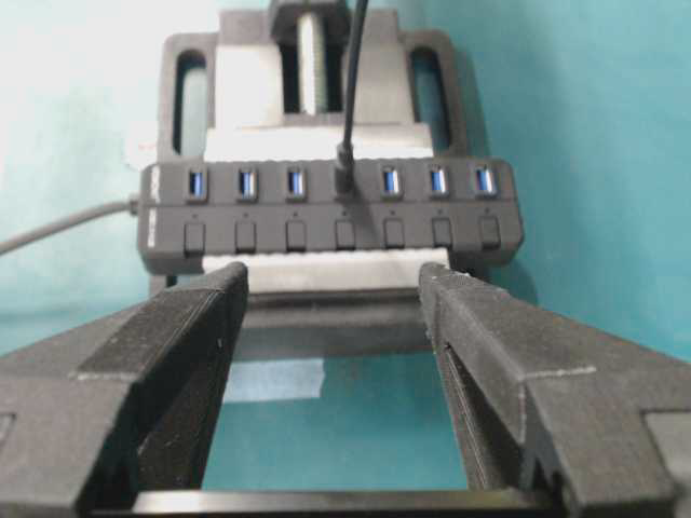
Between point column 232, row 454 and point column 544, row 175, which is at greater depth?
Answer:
point column 544, row 175
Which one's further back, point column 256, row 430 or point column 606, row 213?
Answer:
point column 606, row 213
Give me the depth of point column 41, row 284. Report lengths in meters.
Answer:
0.33
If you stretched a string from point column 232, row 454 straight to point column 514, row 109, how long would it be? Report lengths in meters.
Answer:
0.24
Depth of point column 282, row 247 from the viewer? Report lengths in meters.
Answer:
0.29
